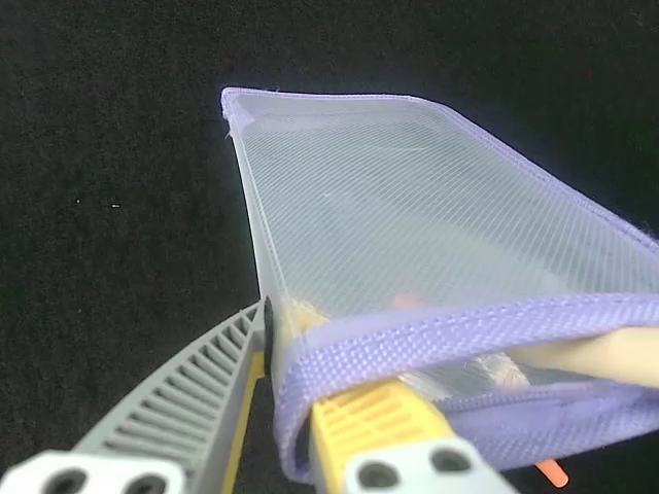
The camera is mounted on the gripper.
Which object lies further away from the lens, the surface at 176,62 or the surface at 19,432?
Checking the surface at 176,62 against the surface at 19,432, the farther from the camera turns out to be the surface at 176,62.

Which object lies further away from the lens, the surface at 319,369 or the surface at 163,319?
Checking the surface at 319,369 against the surface at 163,319, the farther from the camera turns out to be the surface at 163,319.

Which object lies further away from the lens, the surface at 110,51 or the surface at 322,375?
Checking the surface at 110,51 against the surface at 322,375, the farther from the camera turns out to be the surface at 110,51.

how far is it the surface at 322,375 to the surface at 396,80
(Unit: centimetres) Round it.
The segment joining the surface at 322,375 and the surface at 396,80 has a length of 30 cm.

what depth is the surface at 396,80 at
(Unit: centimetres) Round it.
The depth of the surface at 396,80 is 35 cm.

